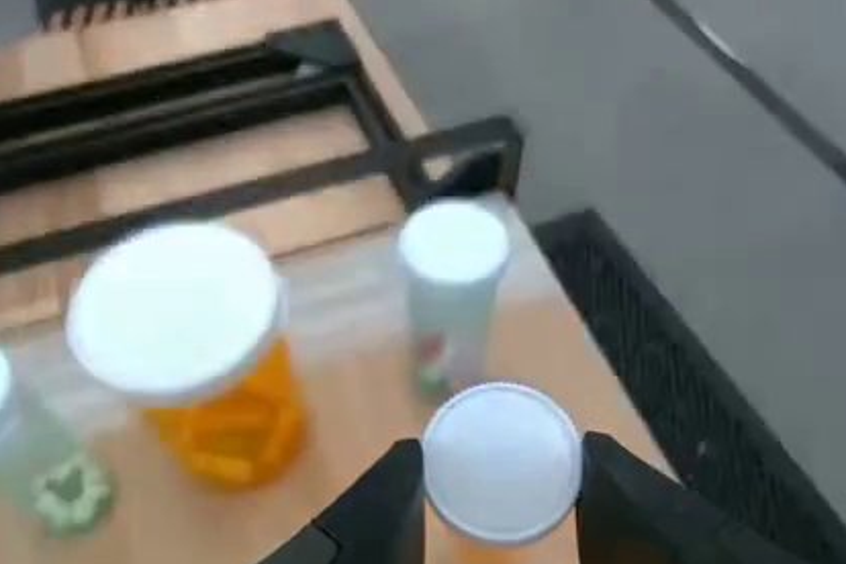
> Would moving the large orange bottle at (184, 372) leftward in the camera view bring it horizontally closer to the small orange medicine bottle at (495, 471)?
no
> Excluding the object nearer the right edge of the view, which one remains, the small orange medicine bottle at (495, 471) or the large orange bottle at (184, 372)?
the large orange bottle
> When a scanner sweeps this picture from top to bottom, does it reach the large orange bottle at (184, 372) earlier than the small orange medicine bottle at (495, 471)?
yes
